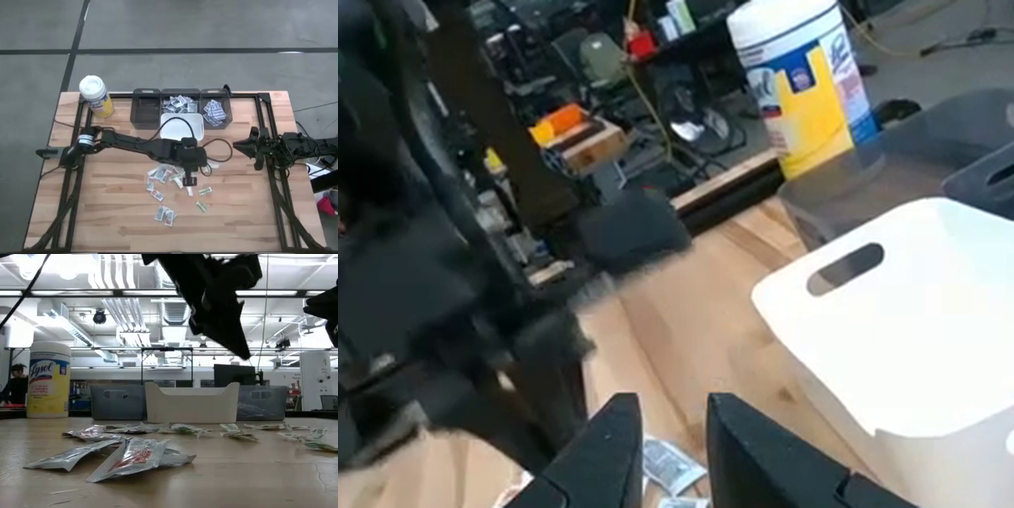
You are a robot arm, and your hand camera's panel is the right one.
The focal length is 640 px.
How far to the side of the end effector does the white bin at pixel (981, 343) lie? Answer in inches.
Right: 8.1 in
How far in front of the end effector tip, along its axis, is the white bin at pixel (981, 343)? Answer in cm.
26.5 cm
